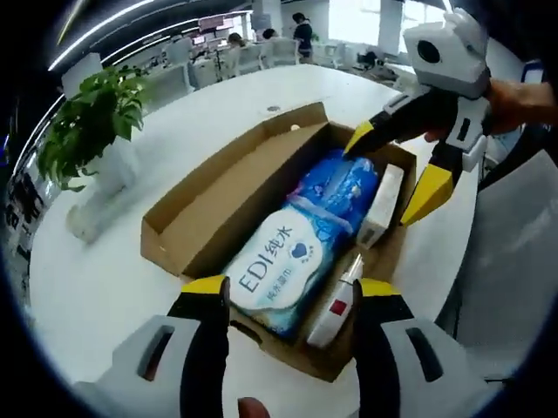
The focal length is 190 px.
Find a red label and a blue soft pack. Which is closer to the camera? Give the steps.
Red label: pixel (336, 305), depth ~ 16.8 cm
Blue soft pack: pixel (344, 187), depth ~ 22.4 cm
Depths: 16.8 < 22.4
Closer to the camera: red label
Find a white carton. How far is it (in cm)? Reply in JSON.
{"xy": [384, 205], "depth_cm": 20.1}
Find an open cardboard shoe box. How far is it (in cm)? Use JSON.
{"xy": [187, 228], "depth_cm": 20.4}
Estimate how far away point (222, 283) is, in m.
0.098
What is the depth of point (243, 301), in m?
0.148
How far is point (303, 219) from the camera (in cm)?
19.4
